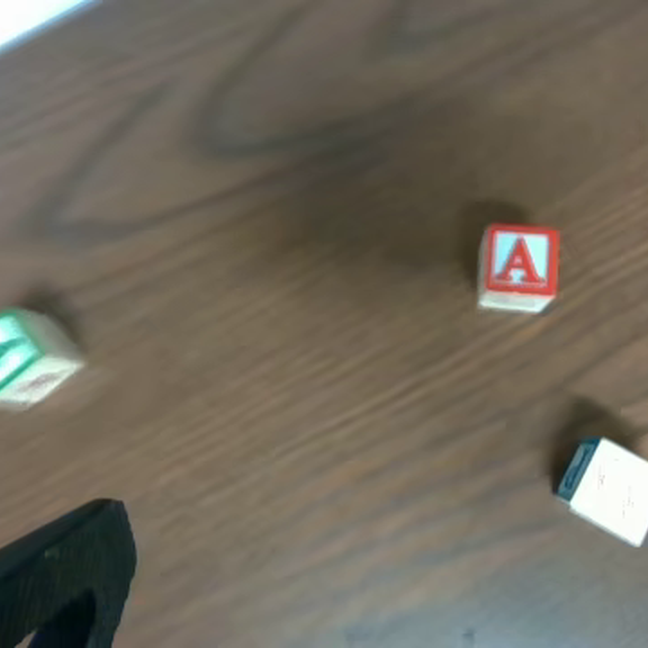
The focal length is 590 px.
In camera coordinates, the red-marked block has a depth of 25 cm.
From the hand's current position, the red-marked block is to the right.
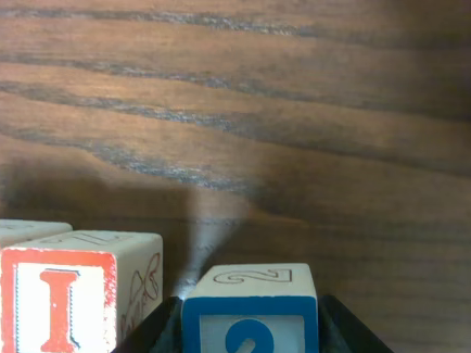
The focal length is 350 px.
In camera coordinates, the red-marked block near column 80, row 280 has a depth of 8 cm.
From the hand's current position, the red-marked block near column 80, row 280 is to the left.
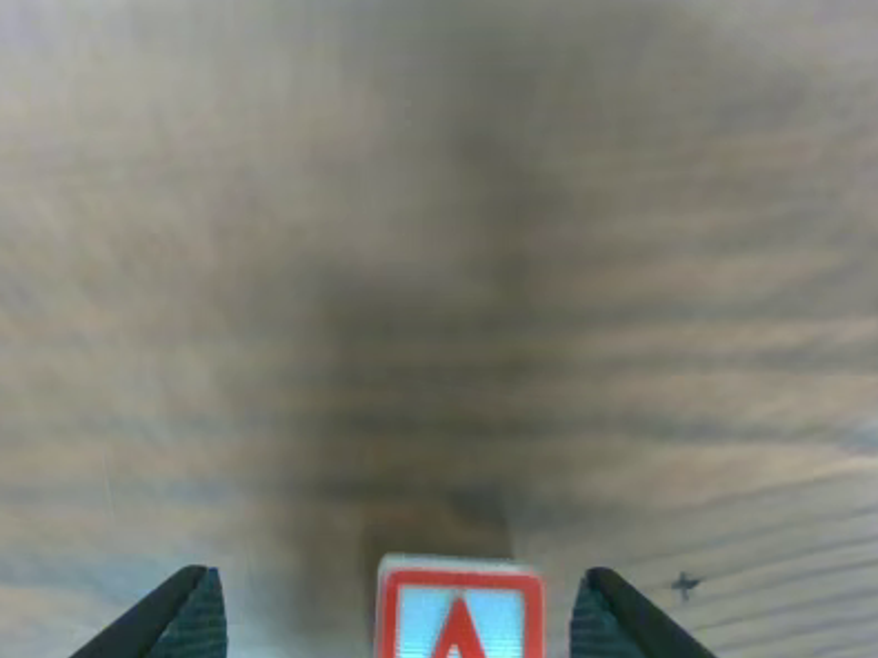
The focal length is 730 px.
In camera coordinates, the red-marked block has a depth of 13 cm.
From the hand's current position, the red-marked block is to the right.
